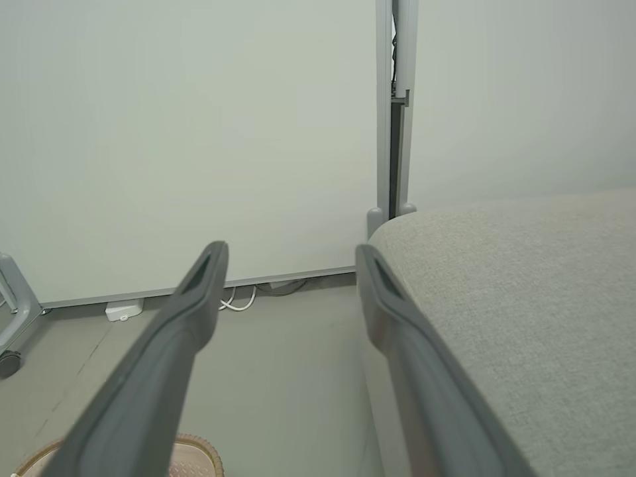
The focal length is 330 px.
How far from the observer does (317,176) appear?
739 mm

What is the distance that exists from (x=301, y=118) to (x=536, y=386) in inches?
23.56

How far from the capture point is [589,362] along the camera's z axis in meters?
0.239

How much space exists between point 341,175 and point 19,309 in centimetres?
92.9

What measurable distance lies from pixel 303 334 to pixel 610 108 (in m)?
0.860

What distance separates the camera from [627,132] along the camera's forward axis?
758 millimetres

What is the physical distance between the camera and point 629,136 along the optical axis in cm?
76.4

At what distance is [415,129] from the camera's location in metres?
0.712

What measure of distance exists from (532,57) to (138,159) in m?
0.848

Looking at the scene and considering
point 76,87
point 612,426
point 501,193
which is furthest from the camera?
point 501,193

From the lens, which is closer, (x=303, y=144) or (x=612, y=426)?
(x=612, y=426)

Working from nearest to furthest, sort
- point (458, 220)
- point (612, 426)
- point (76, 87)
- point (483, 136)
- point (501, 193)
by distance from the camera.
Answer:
point (612, 426) < point (458, 220) < point (76, 87) < point (483, 136) < point (501, 193)

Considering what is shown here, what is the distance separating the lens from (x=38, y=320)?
87.9cm

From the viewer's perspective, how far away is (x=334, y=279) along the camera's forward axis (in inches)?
37.58

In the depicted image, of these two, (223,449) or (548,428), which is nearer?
(548,428)

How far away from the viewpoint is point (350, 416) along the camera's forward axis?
0.590 metres

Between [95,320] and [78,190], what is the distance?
0.395 metres

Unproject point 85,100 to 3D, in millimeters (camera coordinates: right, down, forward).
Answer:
(-474, -282, 608)

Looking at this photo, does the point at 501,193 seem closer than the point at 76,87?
No

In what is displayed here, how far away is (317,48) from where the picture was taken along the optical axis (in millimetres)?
615

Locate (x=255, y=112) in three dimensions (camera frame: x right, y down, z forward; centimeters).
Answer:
(-13.2, -26.2, 65.9)

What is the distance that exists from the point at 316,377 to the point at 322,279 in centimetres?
33.7

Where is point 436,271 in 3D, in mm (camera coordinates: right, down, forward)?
(131, 37, 368)
